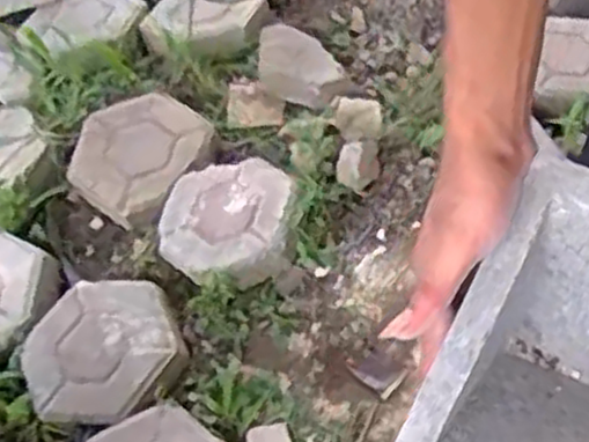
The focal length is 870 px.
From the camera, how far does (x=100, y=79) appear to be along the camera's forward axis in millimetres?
1513

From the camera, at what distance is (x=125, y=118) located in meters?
1.436

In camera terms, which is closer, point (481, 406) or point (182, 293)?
point (481, 406)

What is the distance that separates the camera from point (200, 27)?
62.41 inches

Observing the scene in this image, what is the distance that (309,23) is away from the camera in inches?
63.50

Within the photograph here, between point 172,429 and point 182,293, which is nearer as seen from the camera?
point 172,429

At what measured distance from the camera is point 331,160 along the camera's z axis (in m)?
1.326

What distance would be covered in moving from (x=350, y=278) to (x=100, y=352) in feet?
1.136

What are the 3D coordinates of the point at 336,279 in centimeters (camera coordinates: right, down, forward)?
(6.1, 8.2, 123.5)

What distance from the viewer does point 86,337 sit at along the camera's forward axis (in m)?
1.257

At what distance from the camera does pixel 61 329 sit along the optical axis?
1263mm

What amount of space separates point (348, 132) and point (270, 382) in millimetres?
417

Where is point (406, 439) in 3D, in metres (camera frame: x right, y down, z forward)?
(0.059, 0.114, 0.454)

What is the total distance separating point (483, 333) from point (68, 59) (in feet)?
4.068

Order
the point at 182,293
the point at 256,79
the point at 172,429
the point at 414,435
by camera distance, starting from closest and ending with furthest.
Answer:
the point at 414,435
the point at 172,429
the point at 182,293
the point at 256,79

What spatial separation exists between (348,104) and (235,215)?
0.917ft

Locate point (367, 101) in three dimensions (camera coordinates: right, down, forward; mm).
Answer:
(120, -193, 1419)

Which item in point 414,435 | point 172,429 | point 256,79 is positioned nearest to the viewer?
point 414,435

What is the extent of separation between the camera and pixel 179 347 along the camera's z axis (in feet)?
3.998

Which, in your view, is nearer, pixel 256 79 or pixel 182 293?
pixel 182 293

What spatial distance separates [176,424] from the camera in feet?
3.815

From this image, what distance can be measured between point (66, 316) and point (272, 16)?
660 mm

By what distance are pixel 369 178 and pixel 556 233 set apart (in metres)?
0.847
